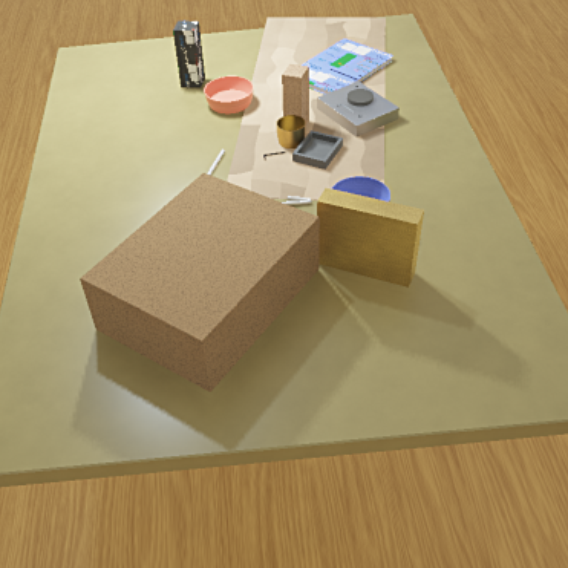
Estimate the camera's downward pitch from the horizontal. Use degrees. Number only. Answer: 45
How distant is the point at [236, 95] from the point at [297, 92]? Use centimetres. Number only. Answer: 17.5
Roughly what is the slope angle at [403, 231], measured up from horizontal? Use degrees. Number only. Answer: 90
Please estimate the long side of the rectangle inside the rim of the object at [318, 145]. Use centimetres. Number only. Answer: 6.0
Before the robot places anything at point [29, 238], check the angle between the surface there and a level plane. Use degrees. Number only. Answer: 0
